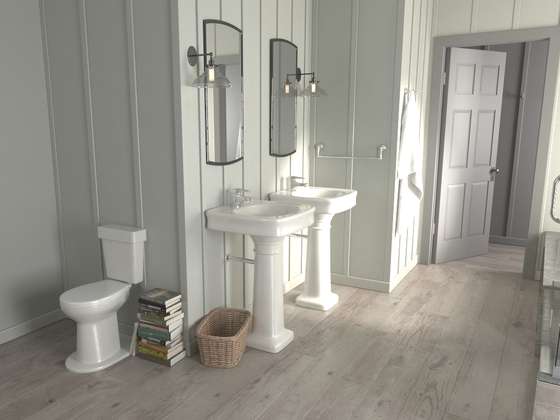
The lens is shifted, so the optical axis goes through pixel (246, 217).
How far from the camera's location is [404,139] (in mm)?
3892

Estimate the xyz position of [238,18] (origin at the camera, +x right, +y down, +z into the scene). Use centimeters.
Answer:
(-5, -129, 313)

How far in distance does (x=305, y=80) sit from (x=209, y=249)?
179cm

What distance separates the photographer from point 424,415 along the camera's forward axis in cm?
240

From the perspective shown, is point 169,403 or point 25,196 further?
point 25,196

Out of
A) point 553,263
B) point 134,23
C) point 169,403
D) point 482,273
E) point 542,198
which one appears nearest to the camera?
point 169,403

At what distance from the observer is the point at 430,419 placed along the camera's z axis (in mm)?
2372

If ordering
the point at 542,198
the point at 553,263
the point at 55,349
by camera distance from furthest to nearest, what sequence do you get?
1. the point at 542,198
2. the point at 553,263
3. the point at 55,349

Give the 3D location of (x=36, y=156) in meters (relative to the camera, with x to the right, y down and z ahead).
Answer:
(-1.43, -0.42, 3.30)

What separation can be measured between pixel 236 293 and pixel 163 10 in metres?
1.89

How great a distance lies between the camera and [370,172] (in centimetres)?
402

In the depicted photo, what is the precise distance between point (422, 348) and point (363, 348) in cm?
38

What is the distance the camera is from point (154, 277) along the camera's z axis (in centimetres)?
308

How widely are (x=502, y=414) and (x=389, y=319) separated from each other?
1.19 metres

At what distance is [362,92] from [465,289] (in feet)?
6.26

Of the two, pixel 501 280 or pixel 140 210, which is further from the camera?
pixel 501 280

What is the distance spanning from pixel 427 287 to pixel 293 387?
82.3 inches

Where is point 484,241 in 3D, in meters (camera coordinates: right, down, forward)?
(2.57, 0.26, 5.22)

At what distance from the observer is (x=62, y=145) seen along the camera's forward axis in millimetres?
3328

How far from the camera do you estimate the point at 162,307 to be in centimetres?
283

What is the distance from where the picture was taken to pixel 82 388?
2.67 m

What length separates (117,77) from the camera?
2.95m

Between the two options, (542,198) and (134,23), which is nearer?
(134,23)
